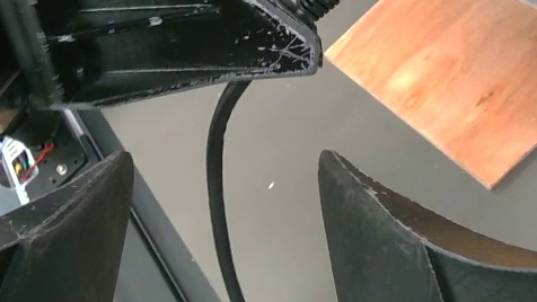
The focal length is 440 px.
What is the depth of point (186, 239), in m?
0.506
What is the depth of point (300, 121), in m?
0.508
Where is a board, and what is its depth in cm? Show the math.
Pixel: (481, 71)
Edges: (414, 128), (517, 0)
Apparent span = √((517 - 414)² + (128 - 0)²) = 164 px
True span ≈ 17.2 cm
Distance from the camera = focal length × true span / apparent span = 440 × 17.2 / 164 = 46.1 cm
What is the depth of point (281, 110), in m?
0.523
